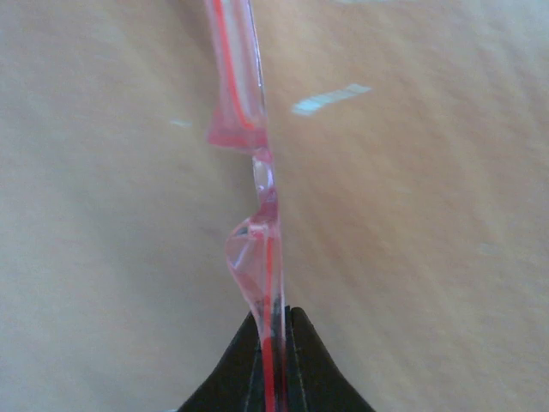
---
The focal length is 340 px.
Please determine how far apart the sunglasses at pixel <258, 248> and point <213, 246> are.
~1.7 cm.

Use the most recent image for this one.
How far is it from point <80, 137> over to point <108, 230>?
~3.5 cm.

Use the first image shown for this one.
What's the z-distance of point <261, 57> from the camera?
~9.2 cm.

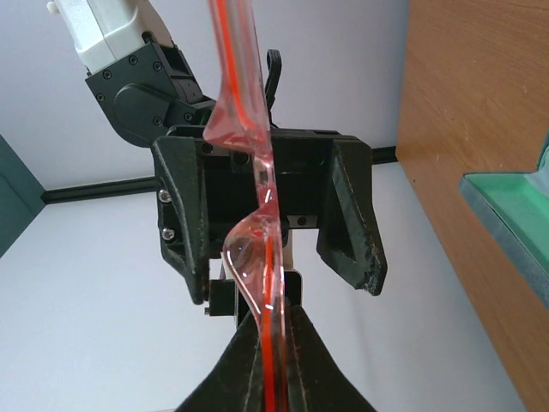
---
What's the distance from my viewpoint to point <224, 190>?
~18.8 cm.

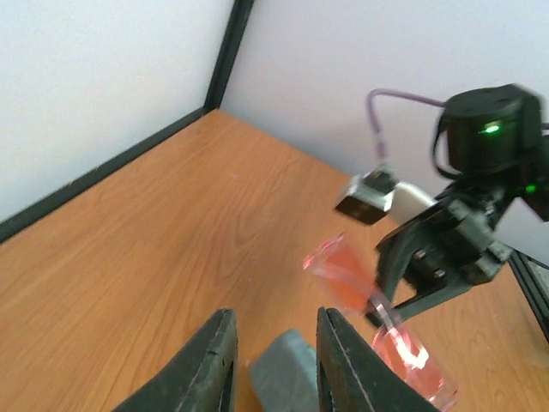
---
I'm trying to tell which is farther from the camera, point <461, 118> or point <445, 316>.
Point <445, 316>.

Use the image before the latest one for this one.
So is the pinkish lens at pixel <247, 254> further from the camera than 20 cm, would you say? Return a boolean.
False

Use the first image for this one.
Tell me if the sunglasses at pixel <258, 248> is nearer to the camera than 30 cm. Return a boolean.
True

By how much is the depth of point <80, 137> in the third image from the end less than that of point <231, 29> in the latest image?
55.0 cm.

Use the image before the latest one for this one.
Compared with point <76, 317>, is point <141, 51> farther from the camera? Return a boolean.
False

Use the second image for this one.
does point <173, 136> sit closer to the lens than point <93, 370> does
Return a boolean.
True

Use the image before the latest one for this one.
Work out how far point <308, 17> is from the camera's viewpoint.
~63.7 cm.

